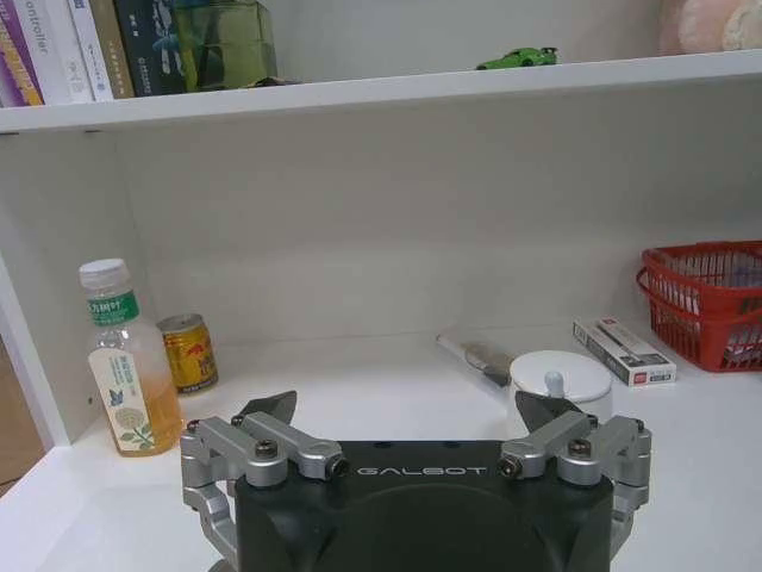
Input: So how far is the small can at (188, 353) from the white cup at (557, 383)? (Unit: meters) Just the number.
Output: 0.435
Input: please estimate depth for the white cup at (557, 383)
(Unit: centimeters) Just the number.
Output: 36.1
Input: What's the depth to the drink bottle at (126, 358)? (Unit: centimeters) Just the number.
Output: 45.0
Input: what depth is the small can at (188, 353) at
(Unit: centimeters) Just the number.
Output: 57.9
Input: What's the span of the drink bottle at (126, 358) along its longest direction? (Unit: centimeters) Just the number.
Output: 20.6
